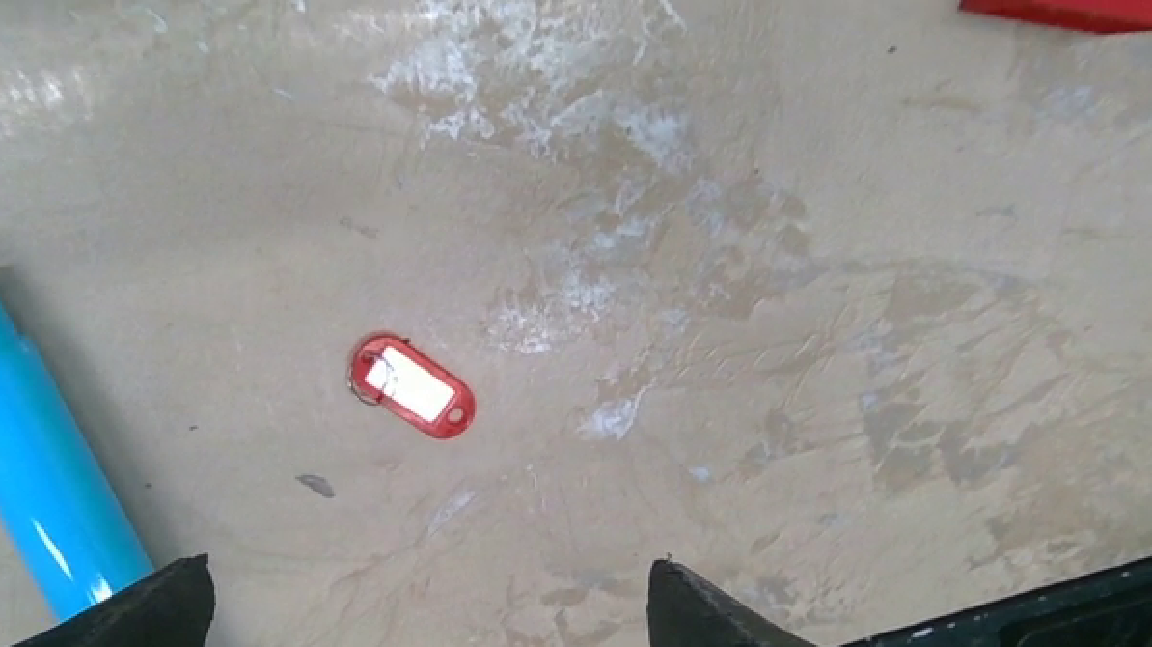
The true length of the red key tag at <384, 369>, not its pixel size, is 4.8 cm.
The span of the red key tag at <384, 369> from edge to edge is 2.2 cm.
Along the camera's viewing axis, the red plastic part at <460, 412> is 29.8 cm out.
